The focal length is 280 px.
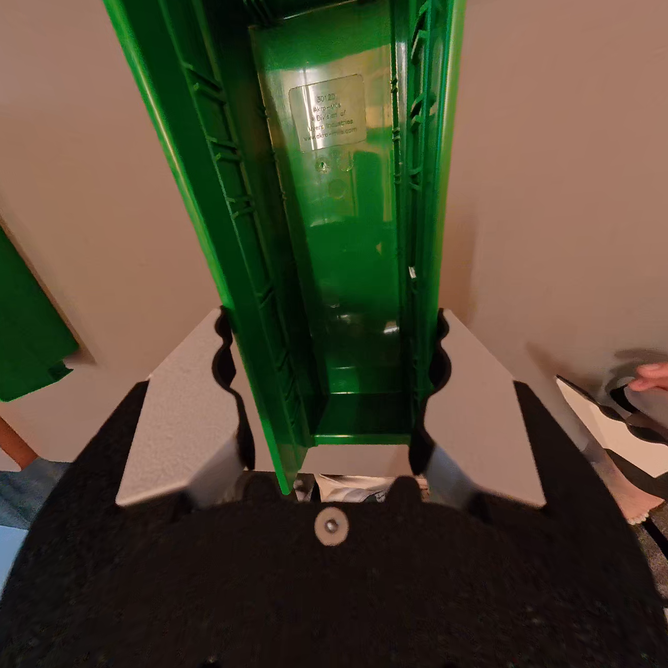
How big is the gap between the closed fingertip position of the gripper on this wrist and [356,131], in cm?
10.4

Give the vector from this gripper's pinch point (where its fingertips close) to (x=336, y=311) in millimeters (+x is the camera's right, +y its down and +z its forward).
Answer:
(2, -3, 67)

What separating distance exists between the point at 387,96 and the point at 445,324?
0.132 meters

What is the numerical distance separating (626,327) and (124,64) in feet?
1.635

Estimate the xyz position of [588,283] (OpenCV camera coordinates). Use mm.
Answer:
(234, -47, 258)

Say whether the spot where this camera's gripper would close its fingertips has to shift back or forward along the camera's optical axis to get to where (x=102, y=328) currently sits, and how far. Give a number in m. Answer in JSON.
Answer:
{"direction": "forward", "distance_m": 0.206}

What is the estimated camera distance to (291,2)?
0.139 meters

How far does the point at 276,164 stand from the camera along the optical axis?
0.577 ft

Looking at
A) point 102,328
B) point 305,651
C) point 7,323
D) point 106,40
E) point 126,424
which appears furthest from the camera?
point 102,328

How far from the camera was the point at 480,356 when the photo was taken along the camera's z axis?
9.7 cm

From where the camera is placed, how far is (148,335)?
0.356 metres

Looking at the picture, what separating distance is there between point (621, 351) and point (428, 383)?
10.95 inches

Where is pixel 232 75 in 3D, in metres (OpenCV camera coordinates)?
(-0.050, -0.127, 0.138)

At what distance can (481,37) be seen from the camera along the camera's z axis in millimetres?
189

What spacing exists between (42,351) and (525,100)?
0.535 metres

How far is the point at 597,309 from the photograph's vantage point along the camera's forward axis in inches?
10.59

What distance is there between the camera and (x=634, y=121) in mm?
200

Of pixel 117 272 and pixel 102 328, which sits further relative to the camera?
pixel 102 328

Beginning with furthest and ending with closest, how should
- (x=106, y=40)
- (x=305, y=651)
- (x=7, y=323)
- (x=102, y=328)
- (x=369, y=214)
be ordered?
(x=102, y=328) > (x=7, y=323) > (x=106, y=40) > (x=369, y=214) > (x=305, y=651)

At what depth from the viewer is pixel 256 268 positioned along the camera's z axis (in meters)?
0.154

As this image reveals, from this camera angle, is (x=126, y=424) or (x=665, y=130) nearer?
(x=126, y=424)

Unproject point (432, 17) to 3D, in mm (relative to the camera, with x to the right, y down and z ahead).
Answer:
(32, -103, 91)

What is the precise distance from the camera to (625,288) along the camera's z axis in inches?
10.10

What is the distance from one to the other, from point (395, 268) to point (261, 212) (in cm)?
9.6

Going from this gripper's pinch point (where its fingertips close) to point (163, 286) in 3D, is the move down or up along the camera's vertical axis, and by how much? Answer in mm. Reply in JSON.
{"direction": "up", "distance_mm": 39}

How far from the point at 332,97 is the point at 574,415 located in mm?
409

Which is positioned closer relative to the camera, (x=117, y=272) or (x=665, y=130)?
(x=665, y=130)
